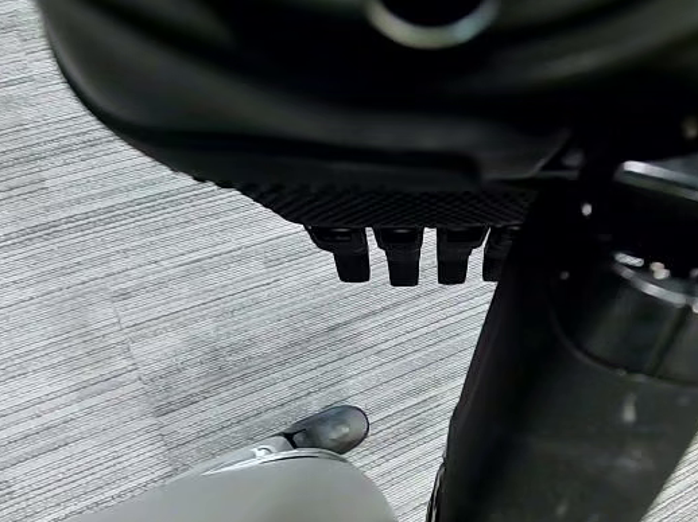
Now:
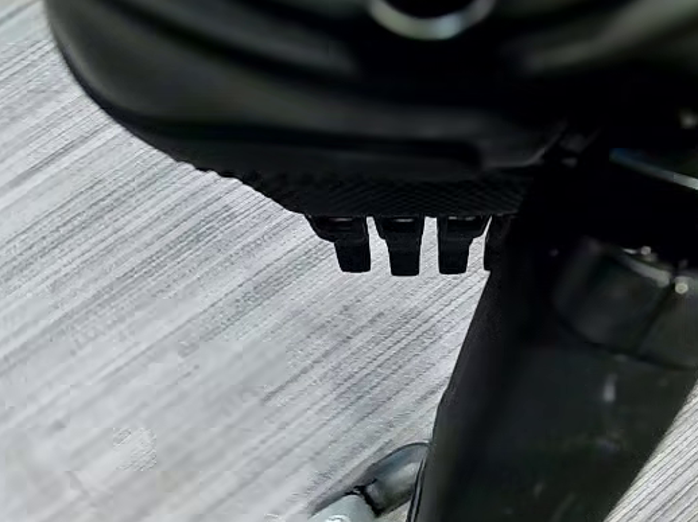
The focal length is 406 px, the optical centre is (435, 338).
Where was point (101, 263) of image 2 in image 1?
hidden
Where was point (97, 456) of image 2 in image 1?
[158, 334]
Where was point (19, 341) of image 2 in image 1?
[108, 204]
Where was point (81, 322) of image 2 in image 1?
[176, 206]
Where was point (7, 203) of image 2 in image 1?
hidden
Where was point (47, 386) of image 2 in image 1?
[125, 255]
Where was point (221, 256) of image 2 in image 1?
hidden
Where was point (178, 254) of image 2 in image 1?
hidden
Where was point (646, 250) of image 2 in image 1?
on the gripper
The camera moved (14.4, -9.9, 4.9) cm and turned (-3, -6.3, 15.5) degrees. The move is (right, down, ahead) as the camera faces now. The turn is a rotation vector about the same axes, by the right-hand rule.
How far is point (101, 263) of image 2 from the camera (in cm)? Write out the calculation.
Same point in image 1: hidden, so can't triangulate
Depth by eye: about 57.4 cm
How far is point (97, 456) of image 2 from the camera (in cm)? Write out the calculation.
Same point in image 1: (158, 334)
Lens distortion: small
Without the rotation = (158, 334) rotated by (3, 6.3, -15.5) degrees = (225, 377)
Parallax in x = 225 - 97 = 128 px
Pixels from centre = 225 - 435 = -210 px
Depth = (focal length * move right - pixels from centre * move ahead) / parallax = (406 * 14.4 - (-210) * 4.9) / 128 = (5846.4 - (-1029)) / 128 = 6875.4 / 128 = 53.7 cm
